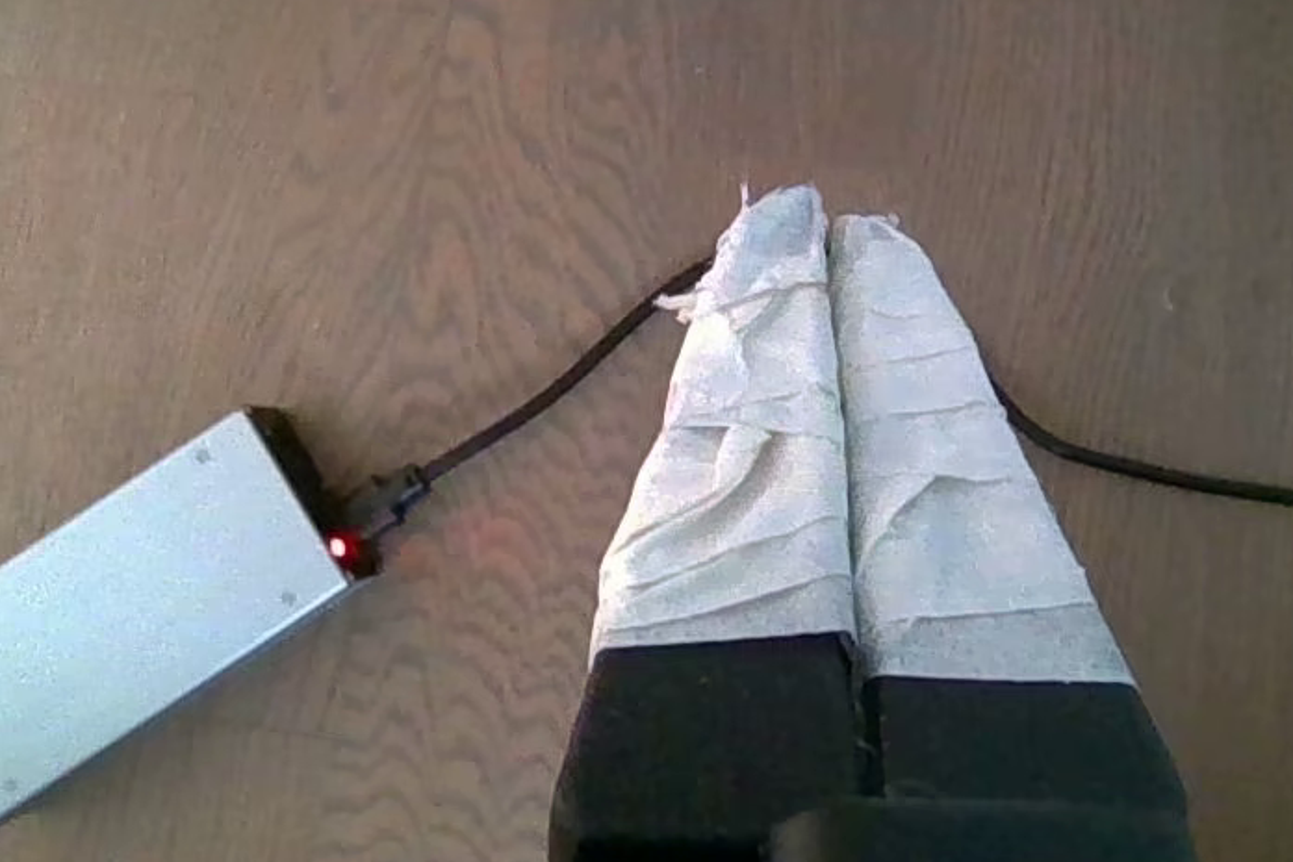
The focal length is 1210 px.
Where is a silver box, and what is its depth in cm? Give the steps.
Location: (166, 584)
Edge pixels: (48, 536), (162, 710)
Size in the image = sqrt((162 - 48)^2 + (710 - 536)^2) = 208 px
Actual size: about 10.2 cm
Depth = focal length * actual size / size in the image = 1210 * 10.2 / 208 = 59.3 cm
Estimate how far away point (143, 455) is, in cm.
64.7
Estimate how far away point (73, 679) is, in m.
0.576
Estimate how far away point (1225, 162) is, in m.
0.657
